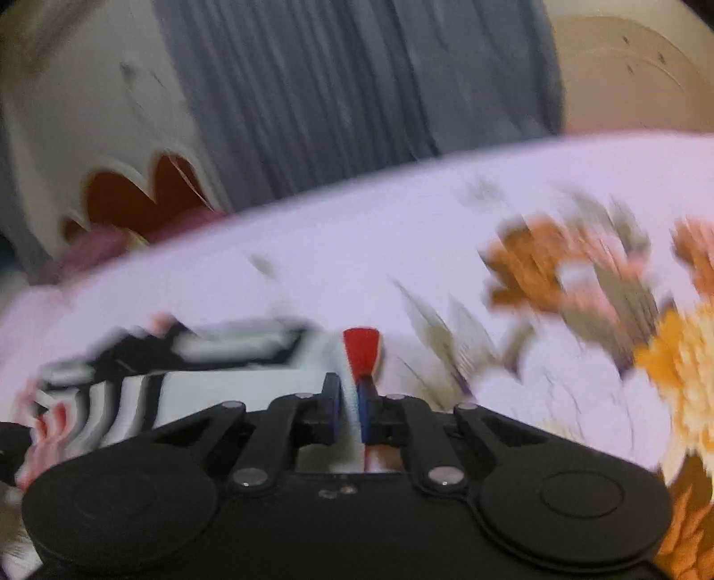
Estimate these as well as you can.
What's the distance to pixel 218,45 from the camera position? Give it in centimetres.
Somewhere near 97.5 centimetres.
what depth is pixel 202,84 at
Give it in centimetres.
It's about 108.8 centimetres away.
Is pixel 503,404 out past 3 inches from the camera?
Yes
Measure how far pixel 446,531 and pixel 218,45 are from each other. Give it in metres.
roughly 1.553 metres
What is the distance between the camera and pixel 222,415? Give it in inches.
Looks like 3.2 inches.
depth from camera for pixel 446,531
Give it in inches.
About 1.7 inches from the camera.
